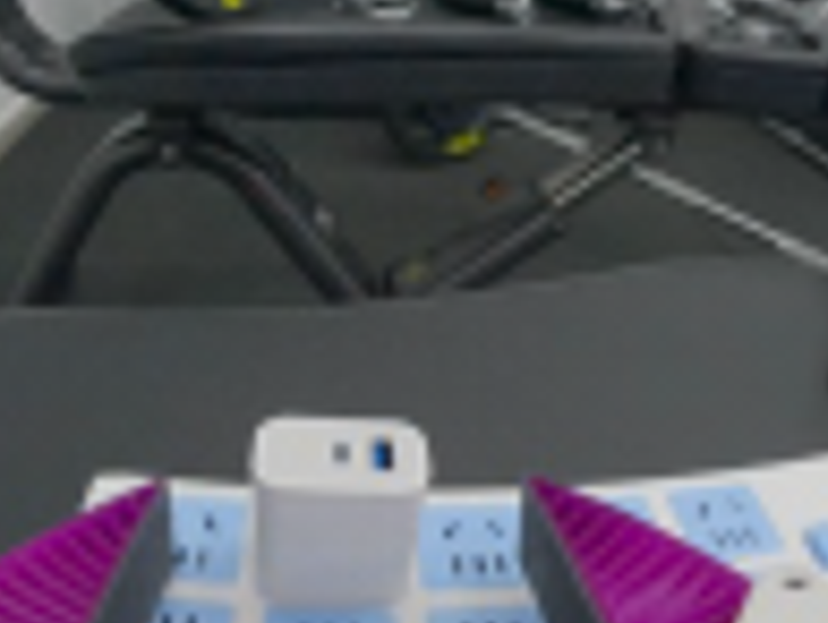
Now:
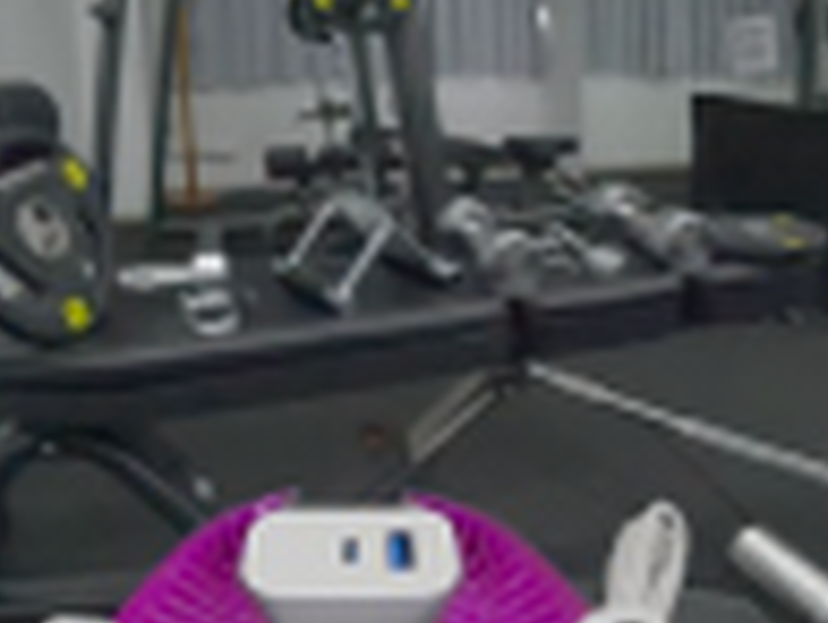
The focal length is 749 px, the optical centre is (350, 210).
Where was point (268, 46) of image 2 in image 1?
out of view
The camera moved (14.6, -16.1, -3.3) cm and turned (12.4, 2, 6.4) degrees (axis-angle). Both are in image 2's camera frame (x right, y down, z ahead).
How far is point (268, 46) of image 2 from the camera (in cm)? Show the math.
In image 1: out of view, so can't triangulate
Depth by eye ≈ 437.1 cm
